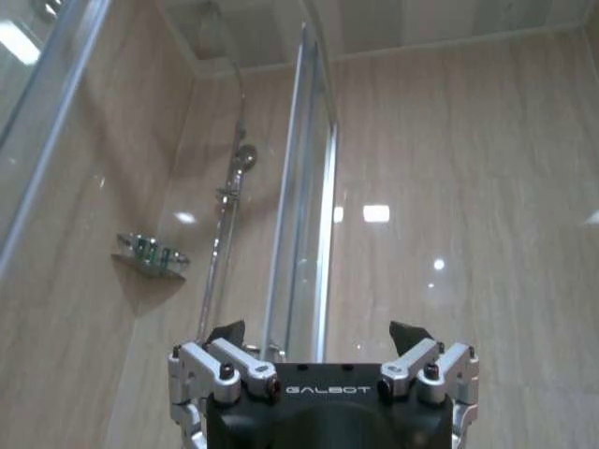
Tell me how far into the scene the point at (26, 375) sits, measured from the camera. Tell me briefly.
Answer:
Roughly 0.93 m.
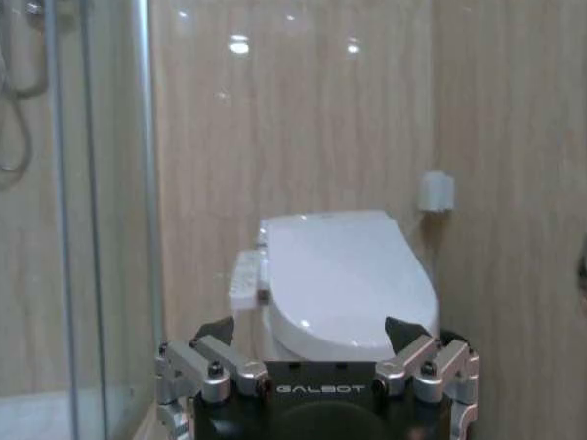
Tell me how far into the scene the point at (447, 124) sits, measured from the camera. Tell me briefly.
Answer:
Roughly 1.12 m.
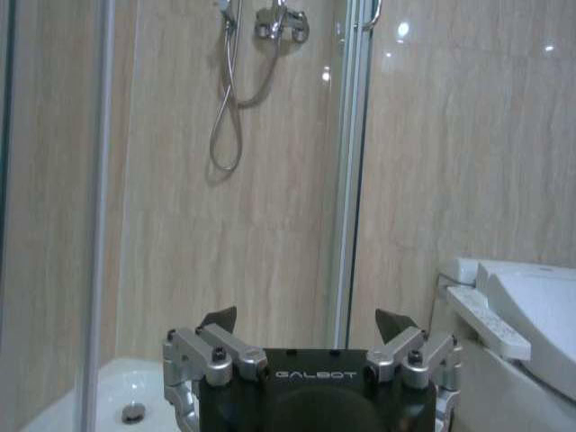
Tell me how far into the scene the point at (461, 220) sits, measured from the camera. Tell me briefly.
Answer:
Roughly 1.11 m.
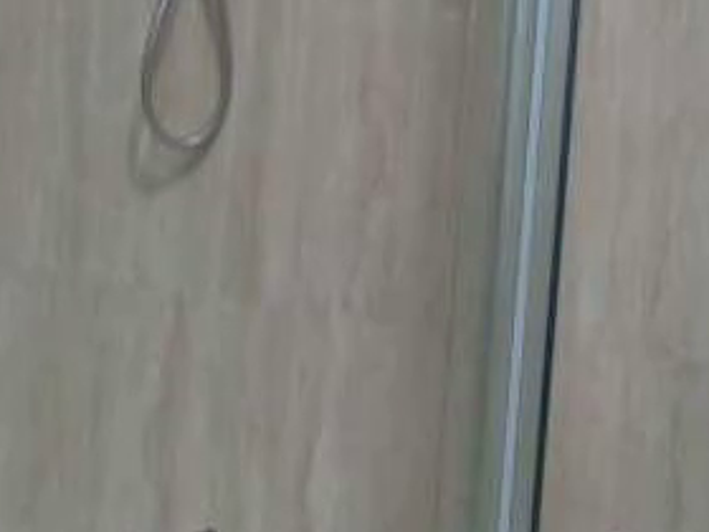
Tell me how far into the scene the point at (216, 490) sits, measured from the camera. Tell me briefly.
Answer:
Roughly 1.10 m.
